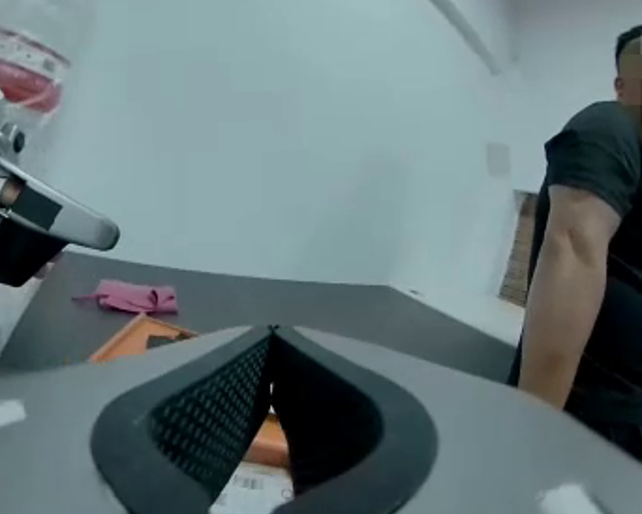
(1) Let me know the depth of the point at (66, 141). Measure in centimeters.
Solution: Roughly 45.7 cm from the viewpoint.
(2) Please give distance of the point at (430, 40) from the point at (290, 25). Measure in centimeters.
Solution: Best guess: 71.7 cm.
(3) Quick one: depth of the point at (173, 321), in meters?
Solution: Looks like 0.480 m.
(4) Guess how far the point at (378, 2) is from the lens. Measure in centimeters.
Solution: 77.9 cm from the camera.
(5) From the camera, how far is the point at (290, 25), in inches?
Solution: 25.4 in or so.
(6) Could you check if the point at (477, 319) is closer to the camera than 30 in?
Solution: Nope.
